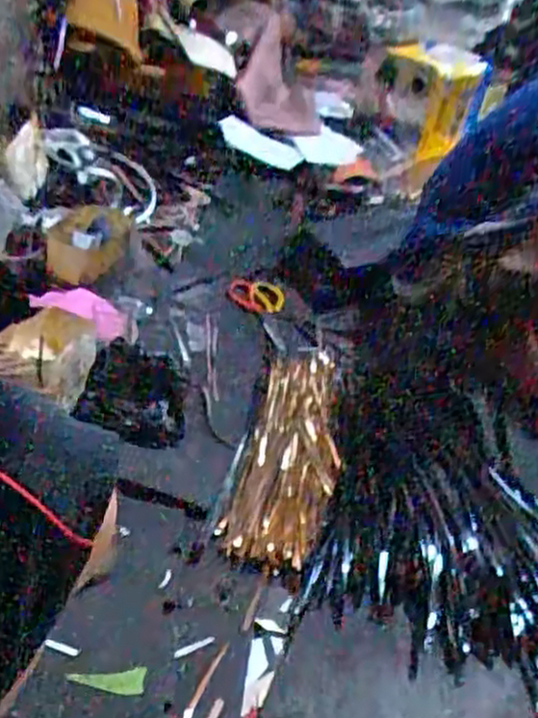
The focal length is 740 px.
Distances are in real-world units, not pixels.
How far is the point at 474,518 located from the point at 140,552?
1.360 ft

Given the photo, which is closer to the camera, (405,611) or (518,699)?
(518,699)

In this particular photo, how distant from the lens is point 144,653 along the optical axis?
2.301 feet

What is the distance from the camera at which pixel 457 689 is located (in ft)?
2.276

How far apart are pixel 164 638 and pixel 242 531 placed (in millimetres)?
176

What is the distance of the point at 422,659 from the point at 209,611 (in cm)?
23.0

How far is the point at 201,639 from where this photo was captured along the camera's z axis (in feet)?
2.414

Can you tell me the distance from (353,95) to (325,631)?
51.8 cm

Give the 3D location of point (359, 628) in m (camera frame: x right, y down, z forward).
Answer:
(0.098, 0.297, 0.770)

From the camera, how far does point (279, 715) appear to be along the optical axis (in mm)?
668

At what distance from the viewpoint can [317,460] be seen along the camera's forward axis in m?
1.039

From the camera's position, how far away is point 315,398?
1.141m

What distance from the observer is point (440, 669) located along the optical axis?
2.358 ft

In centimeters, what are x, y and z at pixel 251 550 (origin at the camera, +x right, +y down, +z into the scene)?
(-2.1, 23.0, 84.4)

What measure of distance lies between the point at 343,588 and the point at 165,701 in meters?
0.254

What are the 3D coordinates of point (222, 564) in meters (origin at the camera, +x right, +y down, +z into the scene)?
(-0.054, 0.243, 0.829)

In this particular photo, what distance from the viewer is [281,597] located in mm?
804

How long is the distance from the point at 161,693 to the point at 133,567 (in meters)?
0.164

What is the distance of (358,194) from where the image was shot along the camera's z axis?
931mm
